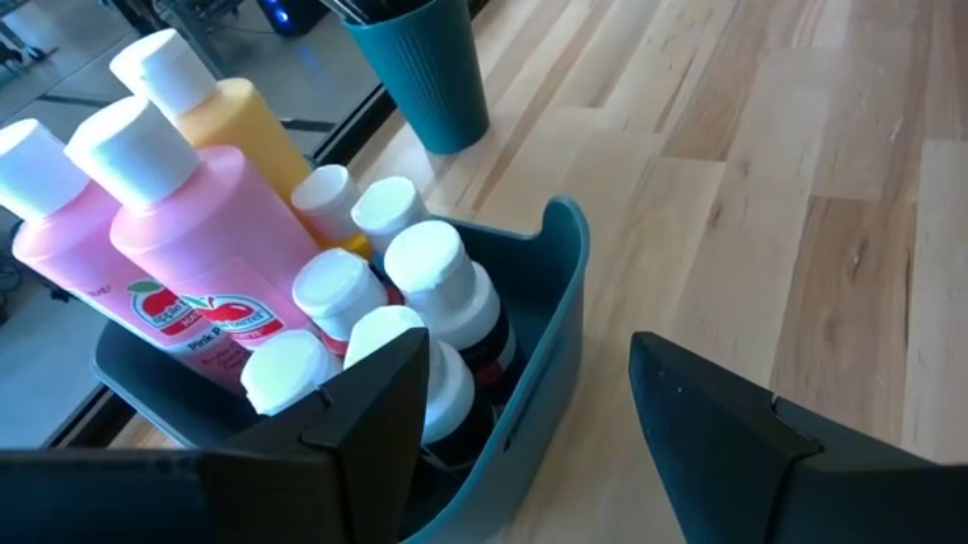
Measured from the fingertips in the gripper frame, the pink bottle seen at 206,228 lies 9.5 centimeters to the left, 1.8 centimeters up and 4.7 centimeters forward.
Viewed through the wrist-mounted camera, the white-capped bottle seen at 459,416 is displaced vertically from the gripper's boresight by 4.2 centimeters down.
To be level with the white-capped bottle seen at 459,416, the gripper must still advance 3.8 centimeters.
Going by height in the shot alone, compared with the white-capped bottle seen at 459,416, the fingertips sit higher.
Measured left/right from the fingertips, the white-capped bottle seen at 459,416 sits 1.9 centimeters to the left.
